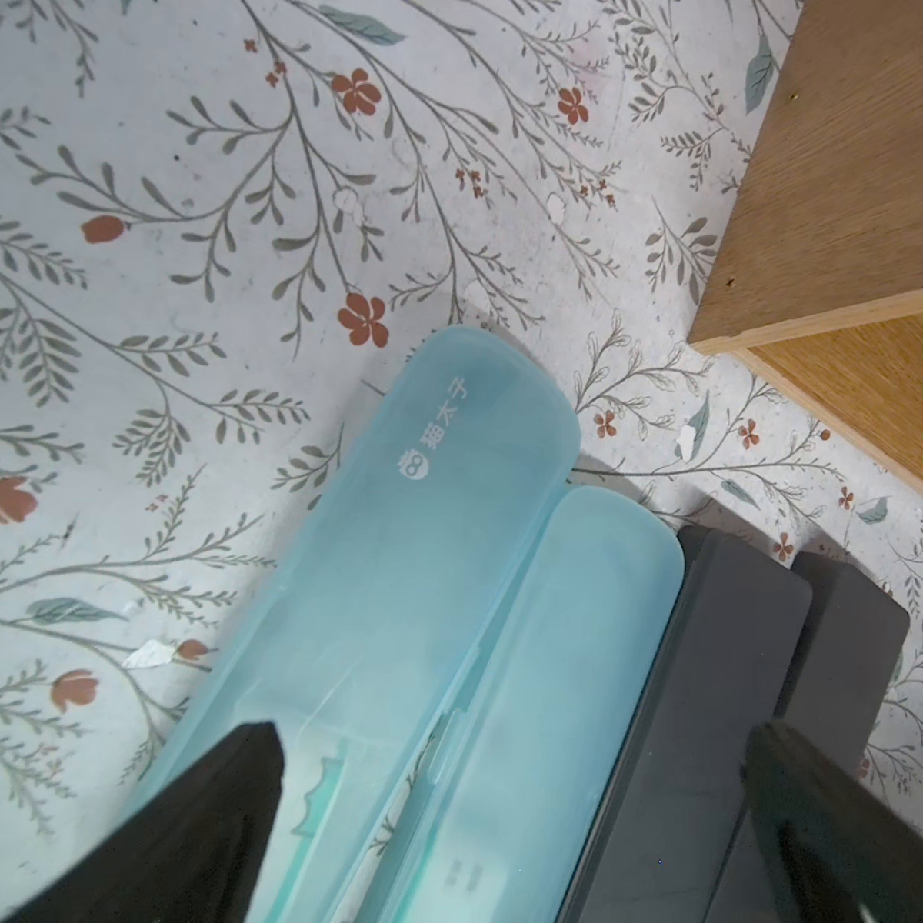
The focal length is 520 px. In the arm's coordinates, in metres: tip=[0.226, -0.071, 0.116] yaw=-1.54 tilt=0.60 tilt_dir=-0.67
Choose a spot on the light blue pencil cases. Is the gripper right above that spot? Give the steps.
Light blue pencil cases: at (431, 608)
Where the gripper would land: (413, 595)
Gap right in the picture ≈ 0.007 m
Gap up in the picture ≈ -0.005 m
Picture right, in the arm's axes = (cos(yaw), sin(yaw)) = (cos(-1.54), sin(-1.54)) = (0.031, -1.000)
Picture up, in the arm's axes = (-sin(yaw), cos(yaw)) = (1.000, 0.031)
Move = gap right · picture right + gap up · picture up = 0.007 · (0.031, -1.000) + (-0.005) · (1.000, 0.031) = (-0.005, -0.007) m
Target = tip + move = (0.226, -0.071) + (-0.005, -0.007) = (0.221, -0.078) m
Length of the move = √((-0.005)² + (-0.007)²) = 0.009 m
Lined up (within 0.02 m)? 0.009 < 0.02, so yes
